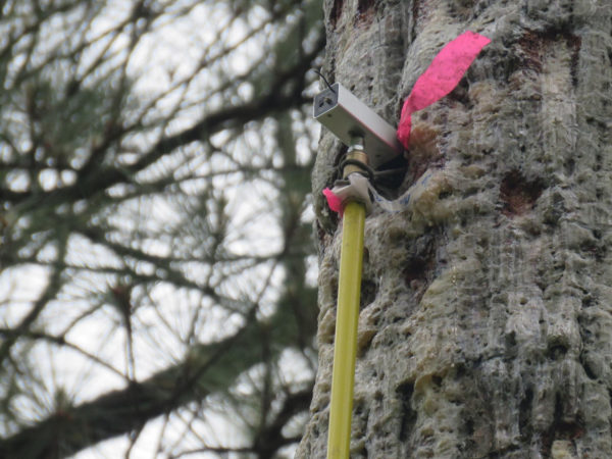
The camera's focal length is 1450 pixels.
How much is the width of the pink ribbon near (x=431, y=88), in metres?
0.027

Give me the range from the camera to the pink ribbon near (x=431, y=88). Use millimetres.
1278

